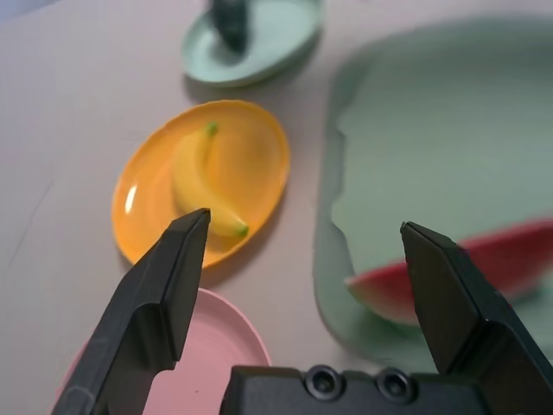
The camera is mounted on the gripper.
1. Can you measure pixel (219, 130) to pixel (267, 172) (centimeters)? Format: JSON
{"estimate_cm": 8.4}
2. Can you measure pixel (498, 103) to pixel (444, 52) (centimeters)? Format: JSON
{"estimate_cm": 7.7}
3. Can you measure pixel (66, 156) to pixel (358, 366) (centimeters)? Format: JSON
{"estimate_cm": 42.1}
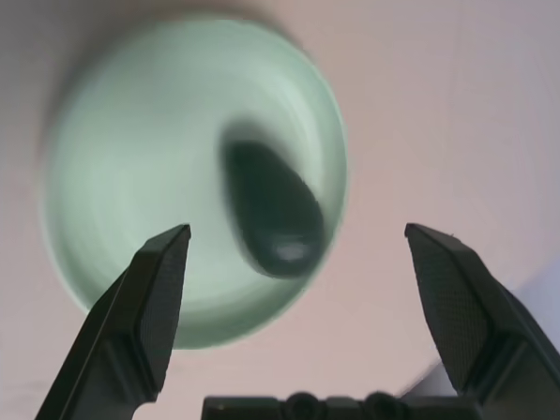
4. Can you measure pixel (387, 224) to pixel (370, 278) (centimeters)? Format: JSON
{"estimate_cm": 4.6}
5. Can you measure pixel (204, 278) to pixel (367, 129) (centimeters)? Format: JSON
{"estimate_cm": 14.4}
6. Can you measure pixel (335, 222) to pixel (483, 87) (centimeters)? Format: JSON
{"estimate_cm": 18.3}
